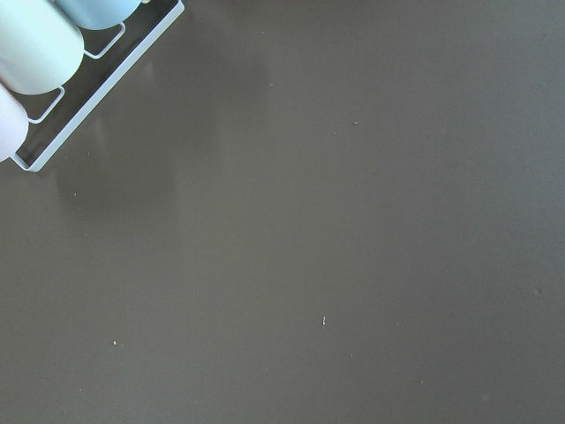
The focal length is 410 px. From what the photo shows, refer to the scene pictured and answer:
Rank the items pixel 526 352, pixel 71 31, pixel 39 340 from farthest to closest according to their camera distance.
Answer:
1. pixel 39 340
2. pixel 526 352
3. pixel 71 31

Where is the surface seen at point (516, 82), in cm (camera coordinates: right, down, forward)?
(22.1, -12.5, 38.8)

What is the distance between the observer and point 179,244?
404mm

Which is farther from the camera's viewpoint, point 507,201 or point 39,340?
point 39,340

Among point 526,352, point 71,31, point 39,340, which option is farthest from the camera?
point 39,340

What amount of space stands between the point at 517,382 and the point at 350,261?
0.191 meters

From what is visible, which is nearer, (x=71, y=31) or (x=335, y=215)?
(x=71, y=31)

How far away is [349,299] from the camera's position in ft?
1.289

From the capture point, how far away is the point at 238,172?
0.402 meters

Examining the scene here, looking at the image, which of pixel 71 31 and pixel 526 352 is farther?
pixel 526 352

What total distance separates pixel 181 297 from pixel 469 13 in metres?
0.390

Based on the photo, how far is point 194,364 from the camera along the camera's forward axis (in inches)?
15.77

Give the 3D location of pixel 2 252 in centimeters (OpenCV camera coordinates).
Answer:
(-28.5, 3.8, 41.5)

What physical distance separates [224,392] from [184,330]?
0.234 feet

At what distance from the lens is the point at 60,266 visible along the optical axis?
0.411m

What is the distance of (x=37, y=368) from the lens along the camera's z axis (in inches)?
16.15

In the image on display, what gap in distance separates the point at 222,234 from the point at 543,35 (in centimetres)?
36.0

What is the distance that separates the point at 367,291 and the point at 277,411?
14.4 cm

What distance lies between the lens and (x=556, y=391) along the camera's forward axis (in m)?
0.379

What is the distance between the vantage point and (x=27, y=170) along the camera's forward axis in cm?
40.5

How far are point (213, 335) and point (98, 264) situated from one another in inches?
5.29

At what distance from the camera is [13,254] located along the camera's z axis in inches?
16.31

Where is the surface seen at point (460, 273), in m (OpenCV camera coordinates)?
(0.167, 0.056, 0.387)
